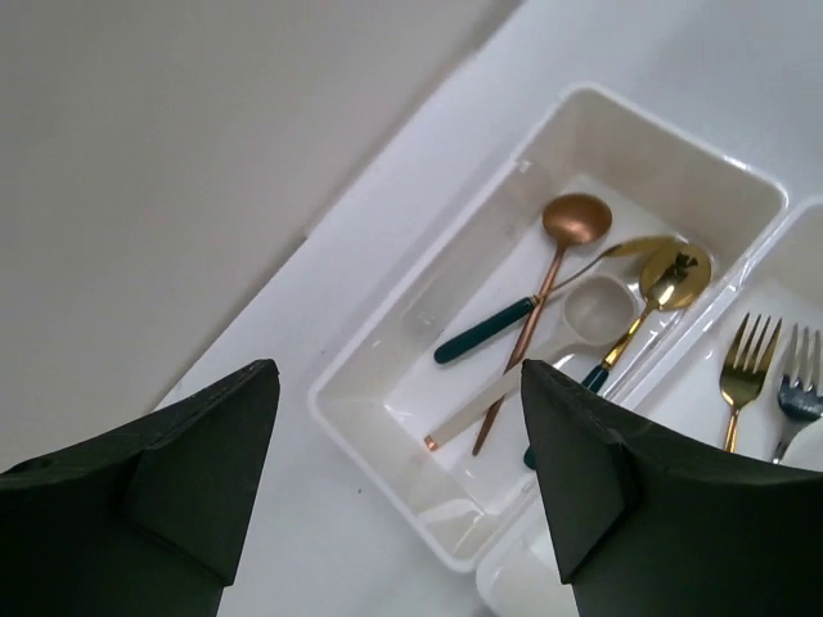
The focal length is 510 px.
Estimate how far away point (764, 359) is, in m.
0.309
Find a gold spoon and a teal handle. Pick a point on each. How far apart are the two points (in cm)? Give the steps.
Gold spoon: pixel (575, 217), depth ≈ 36.2 cm
Teal handle: pixel (516, 311), depth ≈ 36.1 cm
Offset in the image plane ≈ 8.0 cm
Depth offset = 36.2 − 36.1 = 0.1 cm
Total distance = √(offset in the image plane² + depth offset²) = √(8.0² + 0.1²) = 8.0 cm
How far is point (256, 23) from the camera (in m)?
0.297
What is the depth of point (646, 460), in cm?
7.3
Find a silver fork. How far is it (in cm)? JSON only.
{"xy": [799, 391], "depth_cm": 30.0}
